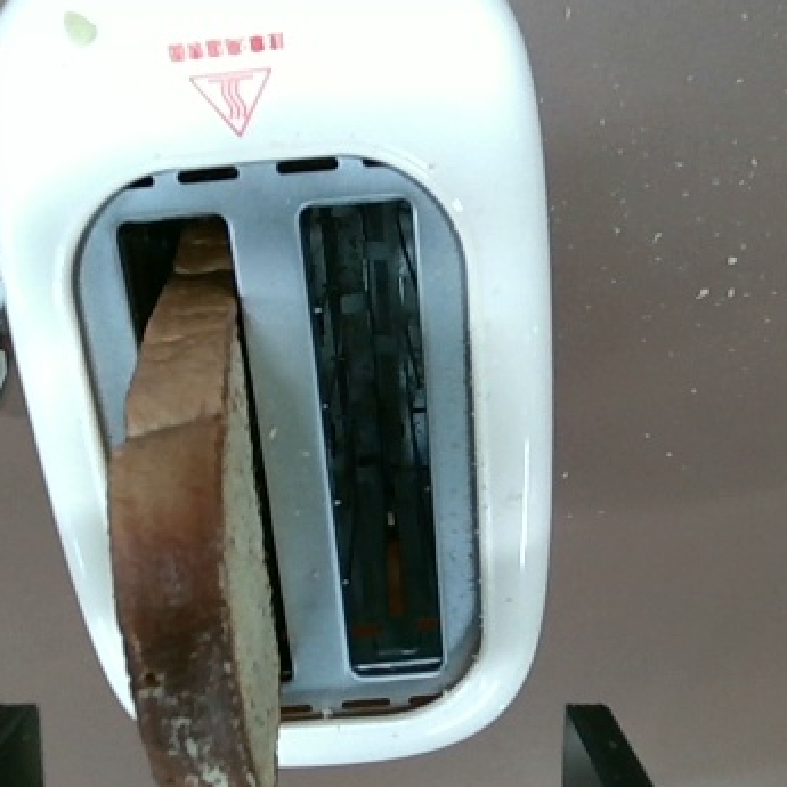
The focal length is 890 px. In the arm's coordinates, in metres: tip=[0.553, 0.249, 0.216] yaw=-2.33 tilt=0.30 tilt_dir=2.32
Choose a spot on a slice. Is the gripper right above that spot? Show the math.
Slice: pixel (188, 555)
Going straight down, the gripper lands at: (325, 527)
Gap right in the picture ≈ -0.018 m
Gap up in the picture ≈ 0.037 m (measured parallel to the ground, though from here the point appears below the landing spot)
Picture right, in the arm's axes = (cos(yaw), sin(yaw)) = (cos(-2.33), sin(-2.33)) = (-0.688, -0.725)
Picture up, in the arm's axes = (-sin(yaw), cos(yaw)) = (0.725, -0.688)
Move = gap right · picture right + gap up · picture up = -0.018 · (-0.688, -0.725) + 0.037 · (0.725, -0.688) = (0.039, -0.012) m
New position = tip + move = (0.553, 0.249) + (0.039, -0.012) = (0.592, 0.237) m
Length of the move = √(0.039² + (-0.012)²) = 0.041 m
Lined up (within 0.02 m)? 0.041 ≥ 0.02, so no
